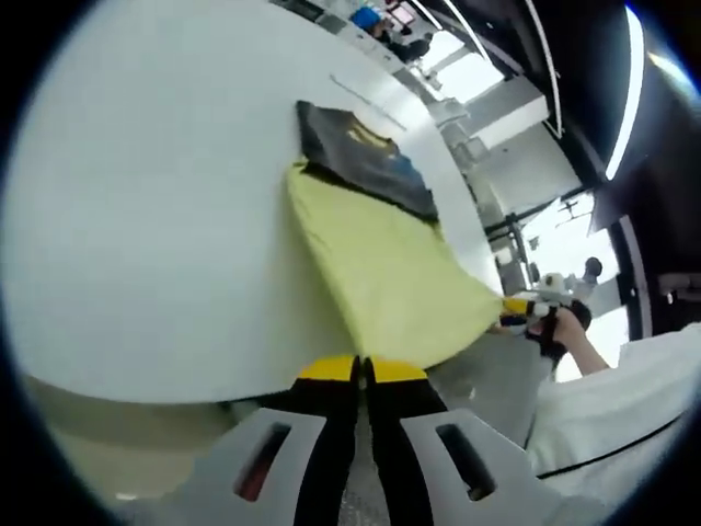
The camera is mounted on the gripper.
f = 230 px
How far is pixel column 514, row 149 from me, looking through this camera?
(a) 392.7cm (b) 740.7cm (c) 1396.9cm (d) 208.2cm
(a)
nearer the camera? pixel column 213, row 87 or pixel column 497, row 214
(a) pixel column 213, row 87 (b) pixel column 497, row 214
(a)
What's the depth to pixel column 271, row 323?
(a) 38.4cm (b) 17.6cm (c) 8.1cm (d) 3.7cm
(b)
